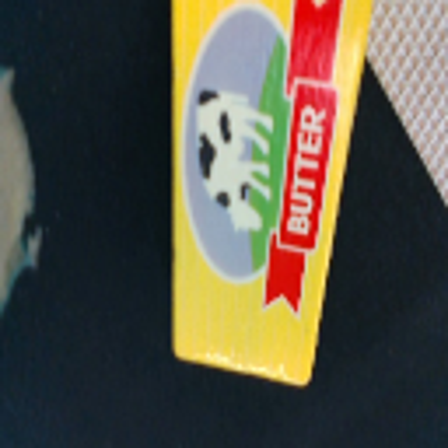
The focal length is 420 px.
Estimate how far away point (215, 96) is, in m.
0.08
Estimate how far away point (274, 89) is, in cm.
7.6
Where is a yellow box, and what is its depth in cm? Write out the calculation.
Location: (260, 127)
Edges: (176, 192), (337, 192)
Apparent span = 337 - 176 = 161 px
True span: about 3.1 cm
Depth = focal length * true span / apparent span = 420 * 3.1 / 161 = 8.1 cm
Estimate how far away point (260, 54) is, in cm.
7.4
